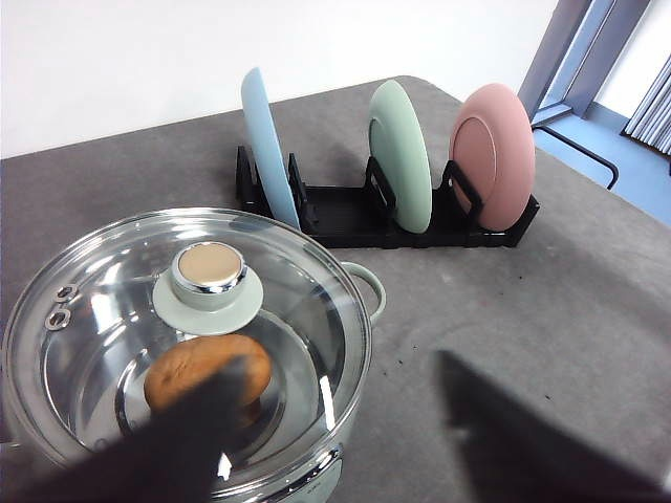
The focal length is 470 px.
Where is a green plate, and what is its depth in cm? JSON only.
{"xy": [401, 152], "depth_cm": 55.8}
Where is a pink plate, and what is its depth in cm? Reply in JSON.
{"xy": [493, 152], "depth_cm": 60.4}
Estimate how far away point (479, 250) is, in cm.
69.7
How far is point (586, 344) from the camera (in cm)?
59.8
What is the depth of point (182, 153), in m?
0.731
